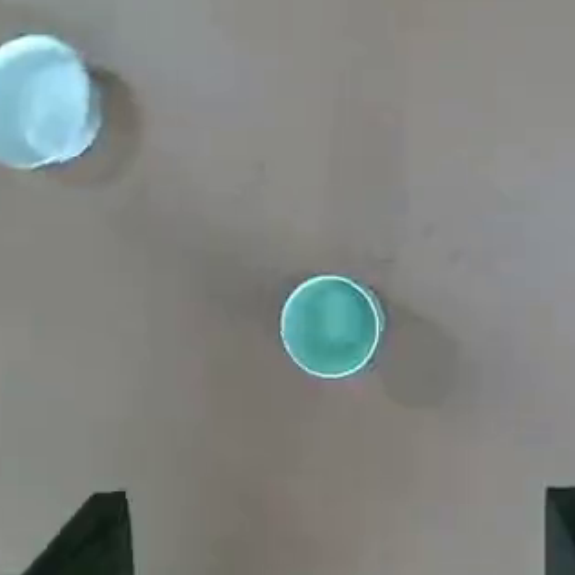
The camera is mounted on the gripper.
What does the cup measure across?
0.083m

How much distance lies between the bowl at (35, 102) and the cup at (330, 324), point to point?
0.359m

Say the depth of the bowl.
0.669m

